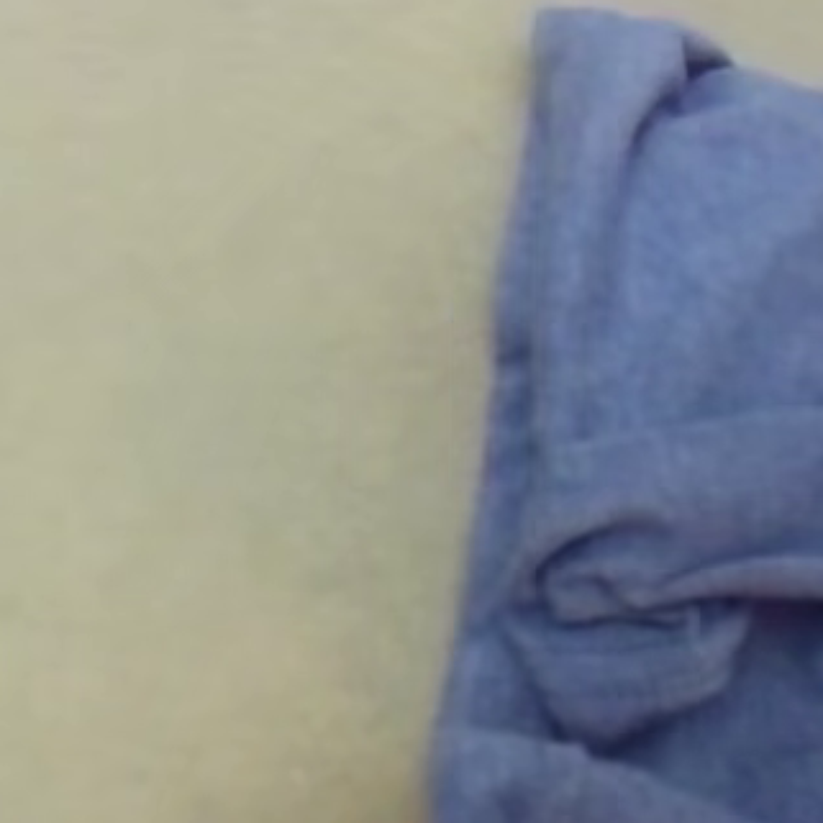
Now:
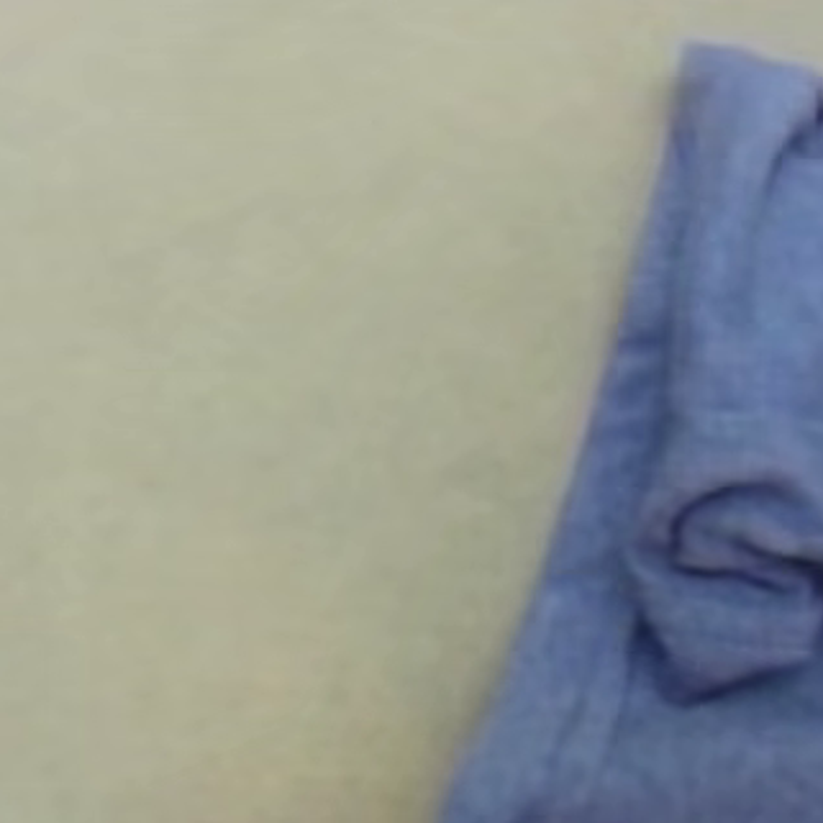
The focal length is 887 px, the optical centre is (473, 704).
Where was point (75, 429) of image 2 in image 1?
out of view
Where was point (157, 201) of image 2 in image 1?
[9, 282]
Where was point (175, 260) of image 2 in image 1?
[25, 350]
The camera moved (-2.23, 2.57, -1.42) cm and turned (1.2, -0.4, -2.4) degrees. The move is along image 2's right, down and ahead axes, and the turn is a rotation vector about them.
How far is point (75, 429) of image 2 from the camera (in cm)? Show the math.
In image 1: out of view, so can't triangulate
Depth ≈ 16.4 cm
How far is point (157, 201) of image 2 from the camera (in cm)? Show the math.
In image 1: (9, 282)
Lens distortion: too large to triangulate
Depth ≈ 17.7 cm
